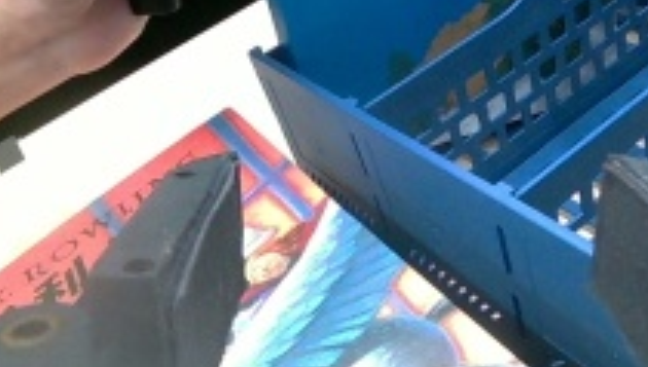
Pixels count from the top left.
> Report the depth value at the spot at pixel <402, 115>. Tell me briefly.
Roughly 29.9 cm.
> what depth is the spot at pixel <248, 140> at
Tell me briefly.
About 29.4 cm from the camera.
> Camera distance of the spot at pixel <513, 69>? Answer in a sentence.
It's about 30.8 cm away.
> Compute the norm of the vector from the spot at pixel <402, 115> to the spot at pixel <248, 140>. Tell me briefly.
roughly 6.9 cm
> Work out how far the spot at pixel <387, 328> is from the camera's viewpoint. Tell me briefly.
Approximately 20.6 cm.
